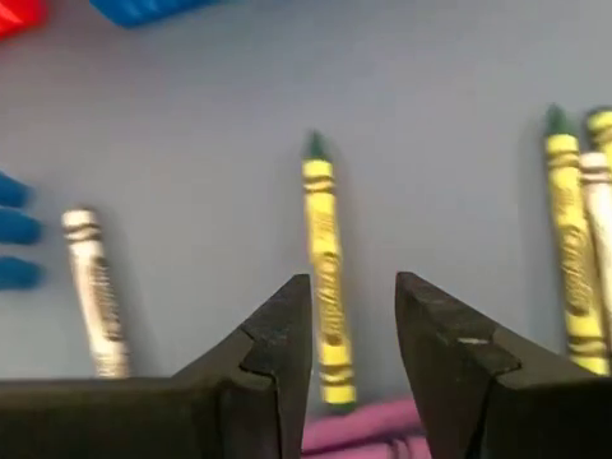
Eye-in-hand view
Where does the yellowish crayon at 584,307 sit laterally compared with the fingertips in millimetres? 73 to the right
I need the distance between the fingertips and the white crayon at 79,218. (Unit: millimetres) Number only. 96
camera view, up or down, to get the fingers pointed at the yellowish crayon at 584,307 down
Along the tool's pointing axis, how far past the tip is the yellowish crayon at 584,307 in millimetres? Number only. 15
